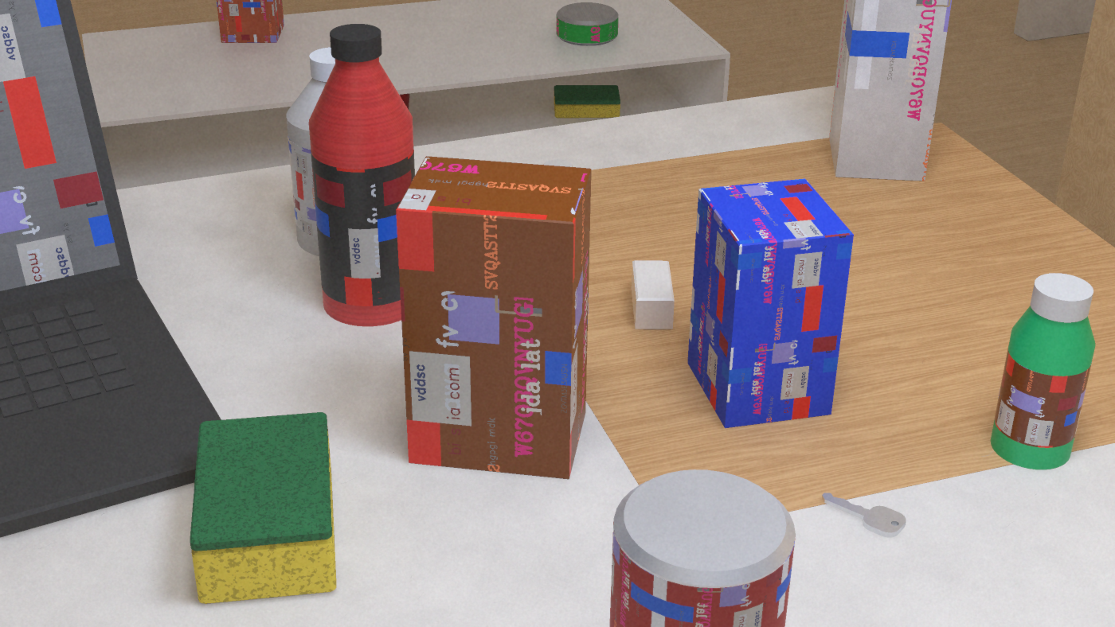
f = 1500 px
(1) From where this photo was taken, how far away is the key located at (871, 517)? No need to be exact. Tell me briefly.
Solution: Estimated at 780mm.
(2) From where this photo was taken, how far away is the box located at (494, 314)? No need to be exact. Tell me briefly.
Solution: Estimated at 765mm.
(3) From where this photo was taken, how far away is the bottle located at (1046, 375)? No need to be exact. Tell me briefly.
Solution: Estimated at 793mm.
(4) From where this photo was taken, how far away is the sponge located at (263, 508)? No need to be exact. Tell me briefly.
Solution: Estimated at 724mm.
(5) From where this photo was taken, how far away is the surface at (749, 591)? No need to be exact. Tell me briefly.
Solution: Estimated at 584mm.
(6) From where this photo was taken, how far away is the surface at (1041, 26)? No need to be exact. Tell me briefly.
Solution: Estimated at 3933mm.
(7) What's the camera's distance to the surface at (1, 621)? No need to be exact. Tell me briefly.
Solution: Close to 711mm.
